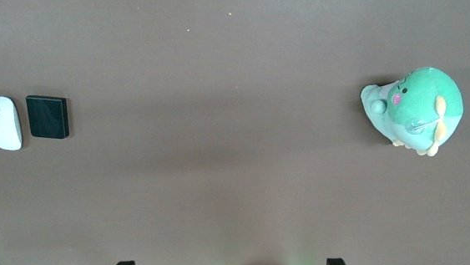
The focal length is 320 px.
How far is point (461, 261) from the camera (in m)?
0.743
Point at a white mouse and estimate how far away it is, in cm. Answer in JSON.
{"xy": [2, 113], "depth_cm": 64.1}
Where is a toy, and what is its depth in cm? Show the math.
Location: (415, 110)
Opposite edges: (404, 77), (431, 156)
Size in pixels = sqrt((431 - 404)^2 + (156 - 77)^2) = 83 px
Actual size: about 12.5 cm
Depth = focal length * actual size / size in pixels = 320 * 12.5 / 83 = 48.2 cm
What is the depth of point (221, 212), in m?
0.720
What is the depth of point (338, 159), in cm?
67.1
